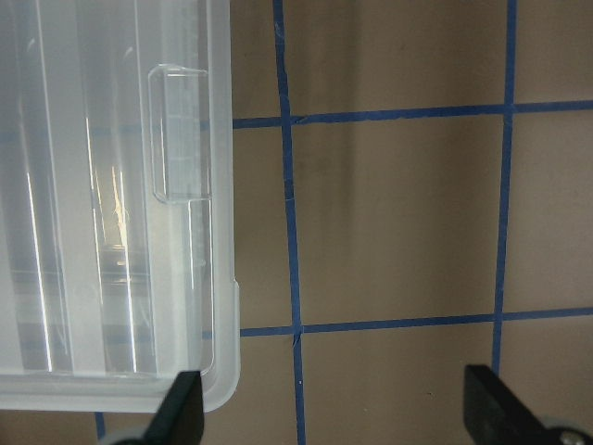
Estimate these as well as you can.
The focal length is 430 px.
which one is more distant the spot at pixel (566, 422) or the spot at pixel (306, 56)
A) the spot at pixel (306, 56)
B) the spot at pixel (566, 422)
B)
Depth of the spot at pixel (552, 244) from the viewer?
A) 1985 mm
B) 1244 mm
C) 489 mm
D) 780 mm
C)
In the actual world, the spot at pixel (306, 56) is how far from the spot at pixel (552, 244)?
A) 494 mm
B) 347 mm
B)
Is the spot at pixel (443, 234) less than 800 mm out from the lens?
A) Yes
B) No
A)
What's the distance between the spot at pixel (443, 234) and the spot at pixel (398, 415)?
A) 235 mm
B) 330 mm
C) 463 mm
A)
